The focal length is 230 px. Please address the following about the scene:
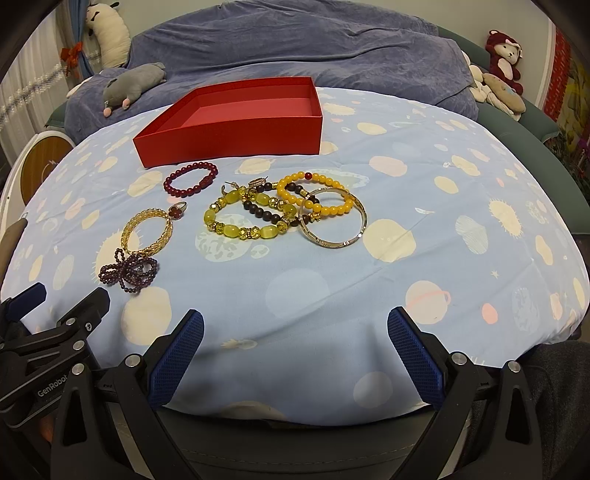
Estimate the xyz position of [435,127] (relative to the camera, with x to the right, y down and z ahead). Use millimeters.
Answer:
(271, -234, 339)

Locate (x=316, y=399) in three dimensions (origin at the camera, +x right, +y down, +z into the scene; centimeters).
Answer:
(1.2, 8.7, 11.1)

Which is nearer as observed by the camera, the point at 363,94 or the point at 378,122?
the point at 378,122

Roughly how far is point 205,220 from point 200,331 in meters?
0.109

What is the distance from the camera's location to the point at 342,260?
167mm

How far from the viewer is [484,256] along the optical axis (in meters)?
0.165

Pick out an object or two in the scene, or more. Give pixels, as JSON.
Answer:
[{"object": "tangled purple bead strand", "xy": [129, 271]}, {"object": "red ring", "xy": [178, 211]}, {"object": "metal bangle", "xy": [334, 218]}, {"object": "gold bangle", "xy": [148, 233]}, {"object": "dark red bead bracelet", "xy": [191, 178]}]

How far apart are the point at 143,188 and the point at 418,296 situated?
1.005 feet

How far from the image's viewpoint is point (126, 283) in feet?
0.504

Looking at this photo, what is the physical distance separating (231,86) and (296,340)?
462 mm

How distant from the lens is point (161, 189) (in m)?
0.225

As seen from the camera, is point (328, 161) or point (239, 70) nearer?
point (328, 161)

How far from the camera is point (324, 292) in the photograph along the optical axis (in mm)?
152

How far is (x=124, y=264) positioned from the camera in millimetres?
157

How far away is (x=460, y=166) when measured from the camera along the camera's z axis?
0.843ft

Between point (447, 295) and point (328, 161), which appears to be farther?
point (328, 161)

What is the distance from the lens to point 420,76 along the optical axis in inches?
30.82

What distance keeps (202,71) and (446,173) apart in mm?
1393
